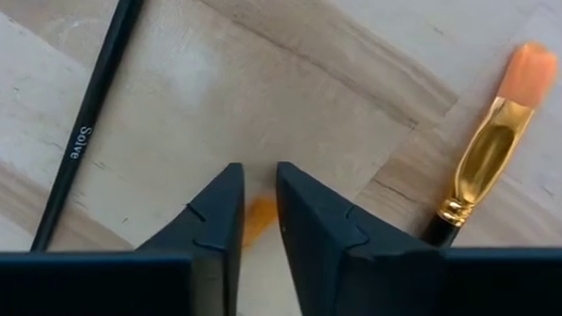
**How wide is the gold ferrule located at (493,145), for grasping purposes? Round it.**
1 centimetre

**Along its longest axis, how long is the gold ferrule located at (493,145)? Round it.**
4 centimetres

**What's the range from the camera to the orange-tipped brush located at (532,65)? Round it.**
10 centimetres

